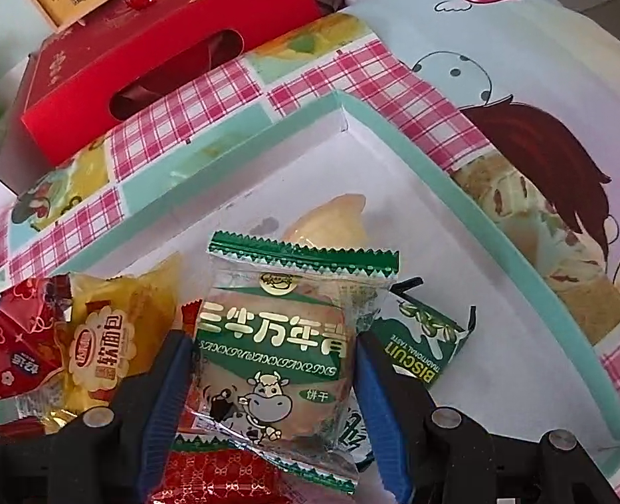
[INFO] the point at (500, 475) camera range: 7 centimetres
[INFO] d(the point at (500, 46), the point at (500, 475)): 27 centimetres
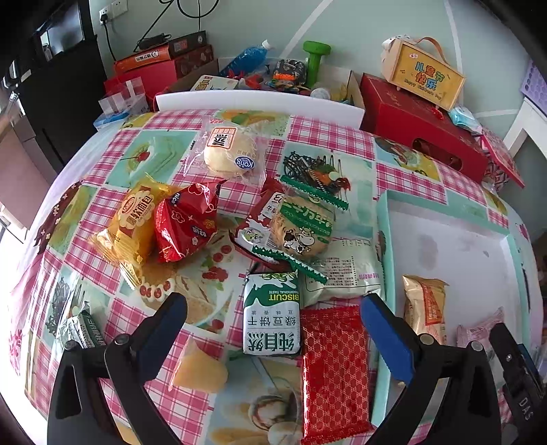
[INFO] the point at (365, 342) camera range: 15 centimetres
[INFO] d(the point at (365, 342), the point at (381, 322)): 8 centimetres
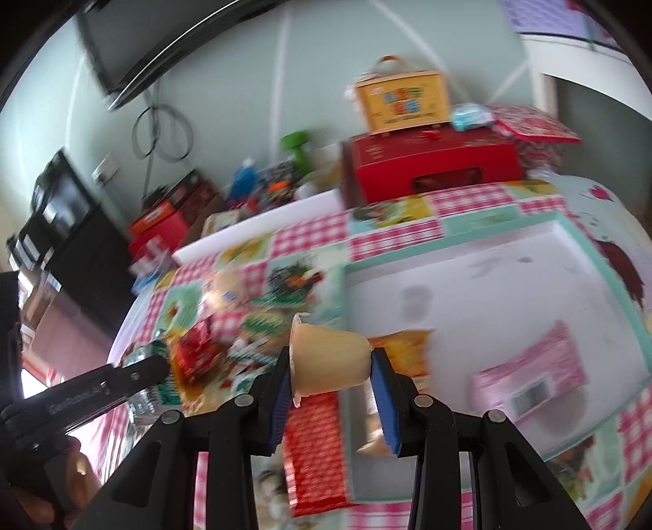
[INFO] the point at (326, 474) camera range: 16 centimetres
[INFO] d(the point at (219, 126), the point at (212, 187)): 21 centimetres
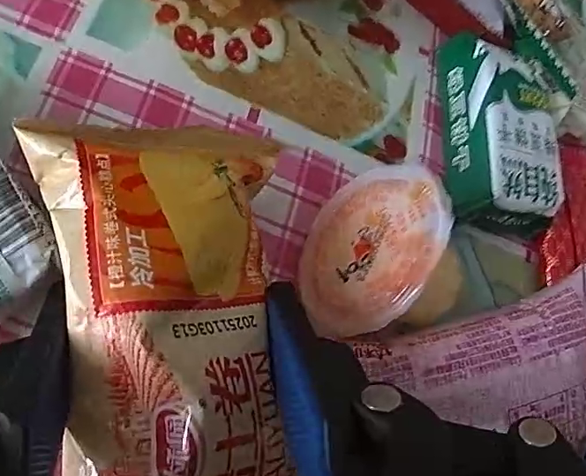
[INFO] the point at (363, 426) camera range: 8 centimetres
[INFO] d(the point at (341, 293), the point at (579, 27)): 16 centimetres
